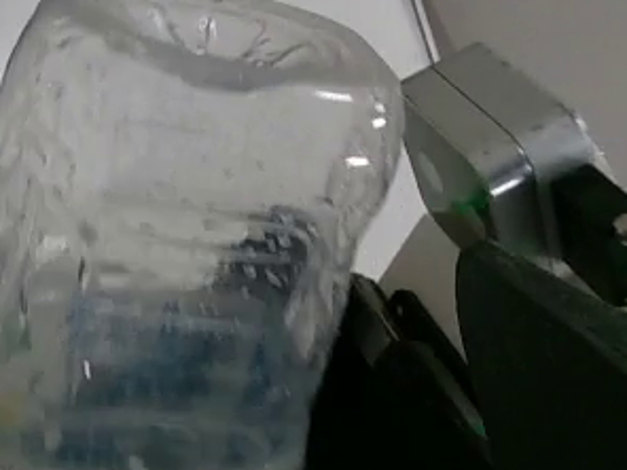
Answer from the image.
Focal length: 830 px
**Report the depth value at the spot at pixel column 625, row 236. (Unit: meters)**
0.162 meters

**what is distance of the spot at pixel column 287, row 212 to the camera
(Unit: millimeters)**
161 millimeters

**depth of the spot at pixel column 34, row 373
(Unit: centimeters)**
14.8 centimeters

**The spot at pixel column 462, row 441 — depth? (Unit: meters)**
0.162 meters

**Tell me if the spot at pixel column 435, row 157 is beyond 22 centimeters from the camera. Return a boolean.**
False

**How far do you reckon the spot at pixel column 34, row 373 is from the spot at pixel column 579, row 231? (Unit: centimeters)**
10.5 centimeters

